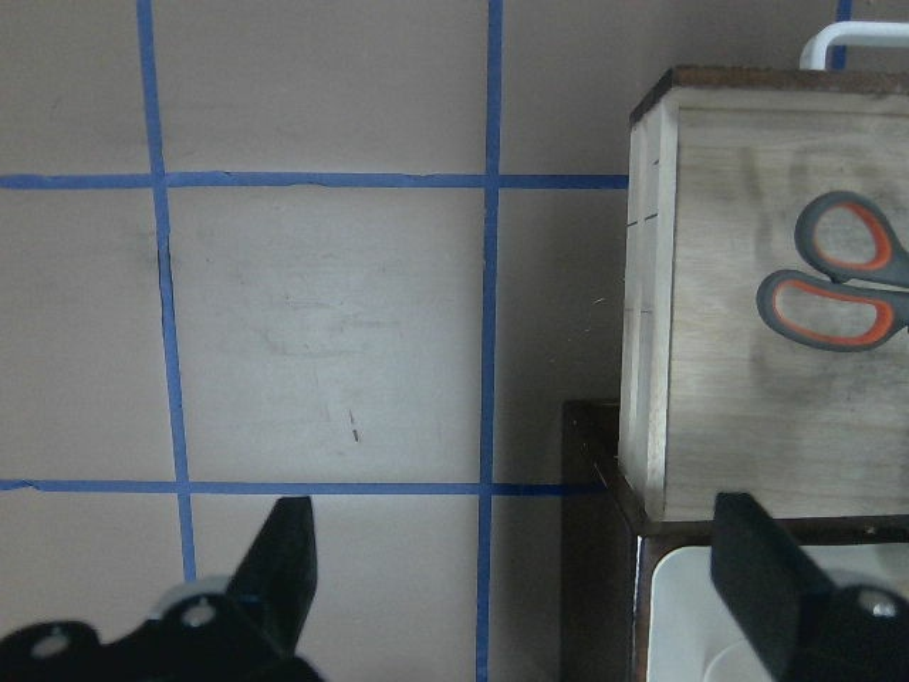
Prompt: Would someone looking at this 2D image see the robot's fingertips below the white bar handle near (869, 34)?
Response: Yes.

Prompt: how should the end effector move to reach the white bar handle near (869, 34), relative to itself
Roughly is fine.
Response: 19 cm to the right, 15 cm up and 22 cm forward, relative to the hand.

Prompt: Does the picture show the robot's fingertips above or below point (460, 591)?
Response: In the picture, the robot's fingertips are above point (460, 591).

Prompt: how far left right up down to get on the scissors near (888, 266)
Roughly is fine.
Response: The move is 22 cm to the right and 3 cm up.

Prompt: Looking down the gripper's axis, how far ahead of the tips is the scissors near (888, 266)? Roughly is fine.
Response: 23 cm from the fingertips.

